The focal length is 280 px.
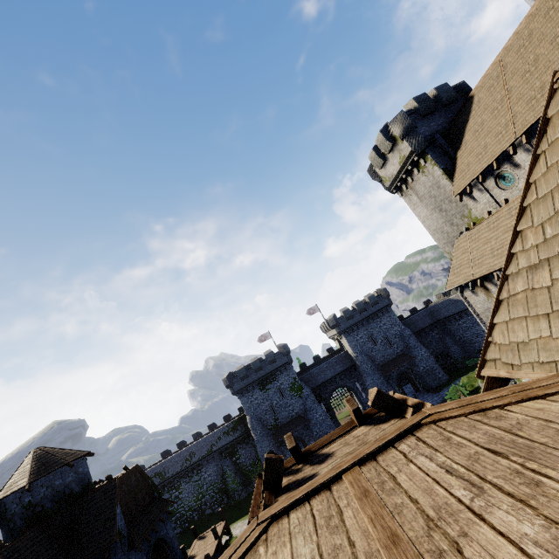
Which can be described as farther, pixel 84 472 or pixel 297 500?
pixel 84 472

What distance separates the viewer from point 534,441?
2490mm

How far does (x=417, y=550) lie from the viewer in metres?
2.04

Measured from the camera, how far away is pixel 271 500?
12.8 ft

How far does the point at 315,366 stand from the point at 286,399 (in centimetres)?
974

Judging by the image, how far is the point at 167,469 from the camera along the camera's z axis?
145ft

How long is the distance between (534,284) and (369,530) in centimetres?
362

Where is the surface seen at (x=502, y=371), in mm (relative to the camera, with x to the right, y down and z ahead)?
(3306, 1365, 4141)

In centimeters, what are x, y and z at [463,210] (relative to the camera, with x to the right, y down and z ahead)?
(1465, -553, 2227)

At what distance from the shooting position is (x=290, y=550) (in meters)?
2.87

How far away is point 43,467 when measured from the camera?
20734 mm

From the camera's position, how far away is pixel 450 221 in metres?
24.0

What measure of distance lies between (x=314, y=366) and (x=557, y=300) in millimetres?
51144

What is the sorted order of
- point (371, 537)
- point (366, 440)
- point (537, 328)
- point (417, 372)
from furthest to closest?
point (417, 372) → point (366, 440) → point (537, 328) → point (371, 537)

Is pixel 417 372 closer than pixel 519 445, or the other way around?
pixel 519 445

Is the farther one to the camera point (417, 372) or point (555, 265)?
point (417, 372)

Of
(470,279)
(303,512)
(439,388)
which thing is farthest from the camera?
(439,388)

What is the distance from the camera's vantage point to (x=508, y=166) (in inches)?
693

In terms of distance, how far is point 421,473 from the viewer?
2875 millimetres

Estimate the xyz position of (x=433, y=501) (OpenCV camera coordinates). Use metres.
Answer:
(1.34, 1.94, 2.44)

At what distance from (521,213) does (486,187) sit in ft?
65.0

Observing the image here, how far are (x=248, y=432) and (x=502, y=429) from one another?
1943 inches

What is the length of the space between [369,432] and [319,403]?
47008mm
